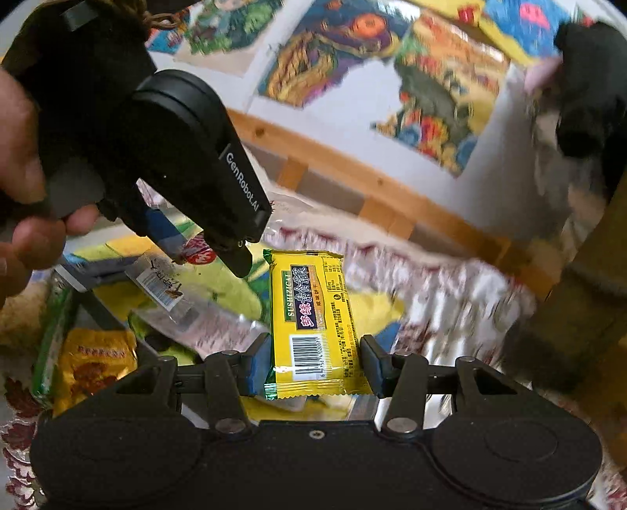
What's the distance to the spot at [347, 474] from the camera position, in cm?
Maybe 4.3 cm.

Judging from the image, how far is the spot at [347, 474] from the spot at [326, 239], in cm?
They're about 46.4 cm apart.

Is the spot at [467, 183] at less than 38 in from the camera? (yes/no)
yes

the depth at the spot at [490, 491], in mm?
It's 32 mm away.

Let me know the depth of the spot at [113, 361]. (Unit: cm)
I'd say 15.4 cm.

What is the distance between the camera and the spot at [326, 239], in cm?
That's 49.9 cm.

